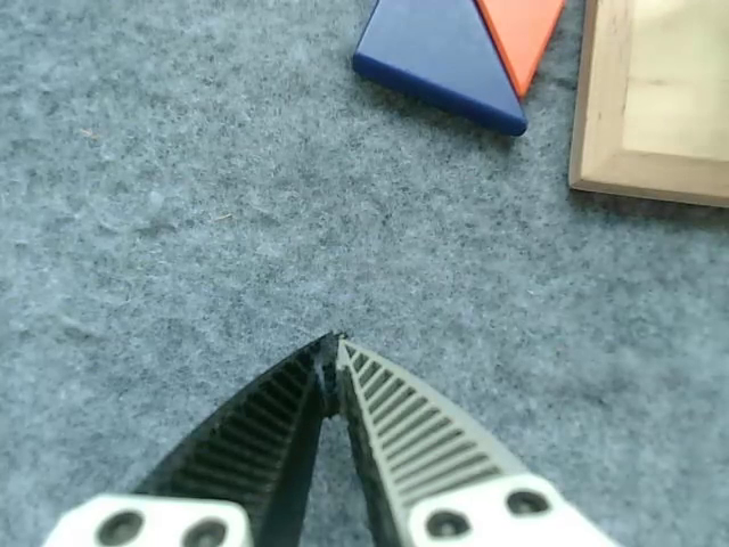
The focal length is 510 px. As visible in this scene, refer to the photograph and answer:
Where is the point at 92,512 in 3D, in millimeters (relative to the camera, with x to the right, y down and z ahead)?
(-37, 32, 70)

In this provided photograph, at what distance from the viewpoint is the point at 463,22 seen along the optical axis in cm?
13.4

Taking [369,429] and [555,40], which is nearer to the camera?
[369,429]

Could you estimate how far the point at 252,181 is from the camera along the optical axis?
13.9 centimetres

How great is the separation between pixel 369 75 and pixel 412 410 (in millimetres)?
89

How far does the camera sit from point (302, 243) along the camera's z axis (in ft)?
0.449

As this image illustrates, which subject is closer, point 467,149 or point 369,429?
point 369,429

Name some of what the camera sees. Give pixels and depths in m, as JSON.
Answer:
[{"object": "dark blue triangle", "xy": [443, 52], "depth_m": 0.131}]

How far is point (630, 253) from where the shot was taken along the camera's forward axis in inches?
5.30

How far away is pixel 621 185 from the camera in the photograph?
0.422 feet

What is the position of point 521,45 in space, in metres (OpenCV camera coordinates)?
(0.041, -0.059, 0.132)

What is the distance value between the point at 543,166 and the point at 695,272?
0.155 ft

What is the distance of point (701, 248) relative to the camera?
0.441 feet

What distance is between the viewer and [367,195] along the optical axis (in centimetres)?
13.8

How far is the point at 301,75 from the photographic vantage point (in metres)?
0.142

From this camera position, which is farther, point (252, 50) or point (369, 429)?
point (252, 50)

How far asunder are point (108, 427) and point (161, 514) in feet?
0.238

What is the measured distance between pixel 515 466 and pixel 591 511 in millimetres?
63
